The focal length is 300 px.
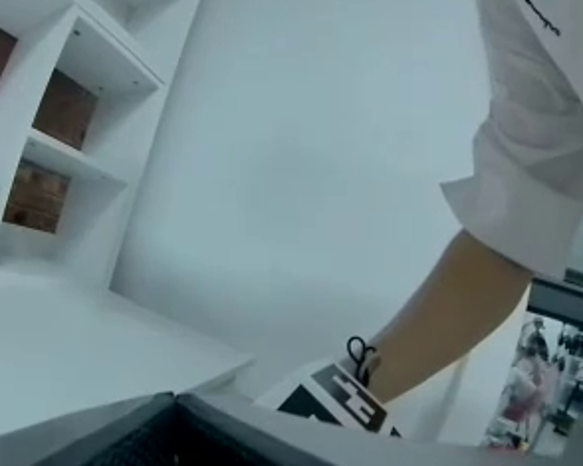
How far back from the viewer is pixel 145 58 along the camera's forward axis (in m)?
0.59

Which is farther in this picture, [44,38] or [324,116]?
[324,116]

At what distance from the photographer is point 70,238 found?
63.2 cm

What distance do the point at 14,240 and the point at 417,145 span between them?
98.4 cm

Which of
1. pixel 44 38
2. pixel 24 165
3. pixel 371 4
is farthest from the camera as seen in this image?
pixel 371 4

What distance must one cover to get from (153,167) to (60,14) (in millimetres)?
519

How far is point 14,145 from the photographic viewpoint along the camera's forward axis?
0.34 m

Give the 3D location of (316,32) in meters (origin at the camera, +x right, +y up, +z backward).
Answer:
(0.104, 0.559, -0.798)

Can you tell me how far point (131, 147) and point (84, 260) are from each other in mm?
314

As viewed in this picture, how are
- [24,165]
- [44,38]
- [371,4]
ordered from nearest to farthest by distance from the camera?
1. [44,38]
2. [24,165]
3. [371,4]

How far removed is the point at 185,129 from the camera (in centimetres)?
84.0

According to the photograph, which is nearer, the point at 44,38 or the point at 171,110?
the point at 44,38

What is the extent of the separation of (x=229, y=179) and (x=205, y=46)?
0.49 m

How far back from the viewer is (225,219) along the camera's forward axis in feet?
2.51

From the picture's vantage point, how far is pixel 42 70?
35.4 centimetres

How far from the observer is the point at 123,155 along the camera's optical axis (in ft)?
2.09

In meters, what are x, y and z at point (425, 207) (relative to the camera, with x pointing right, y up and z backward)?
(0.291, 0.055, -0.677)

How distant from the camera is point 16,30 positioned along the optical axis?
0.41 metres

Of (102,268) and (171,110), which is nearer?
(102,268)

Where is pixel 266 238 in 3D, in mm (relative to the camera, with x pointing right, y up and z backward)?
(-58, -14, -736)

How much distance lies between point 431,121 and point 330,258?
39.2cm

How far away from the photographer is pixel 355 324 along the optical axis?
2.179ft

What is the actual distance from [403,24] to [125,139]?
0.79 m
